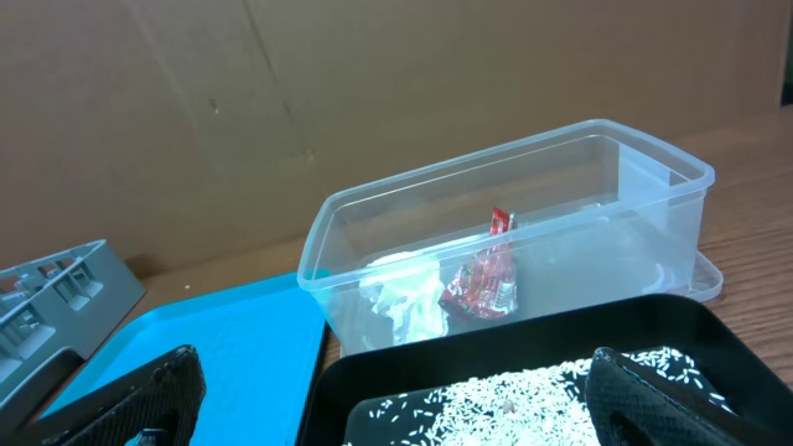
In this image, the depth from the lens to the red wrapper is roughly 12.2 inches.
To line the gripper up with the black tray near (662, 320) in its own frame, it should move 7.3 inches right and 4.1 inches down.
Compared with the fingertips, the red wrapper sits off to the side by 2.6 inches right.
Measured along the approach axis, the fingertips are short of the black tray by 6.0 inches.
